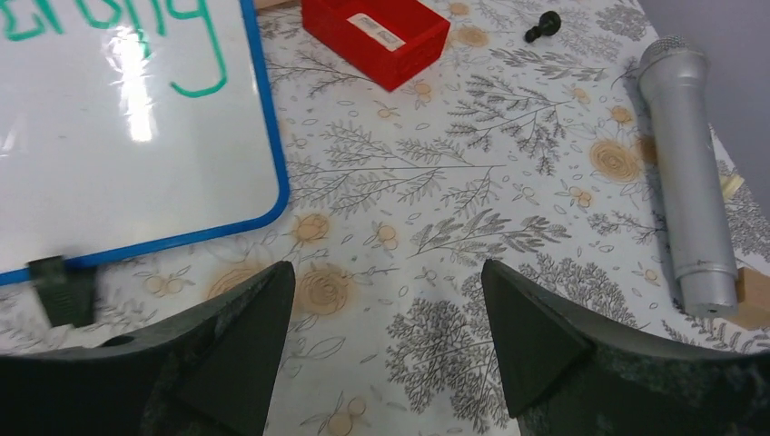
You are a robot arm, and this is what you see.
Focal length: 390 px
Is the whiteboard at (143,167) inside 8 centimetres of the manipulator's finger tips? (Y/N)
N

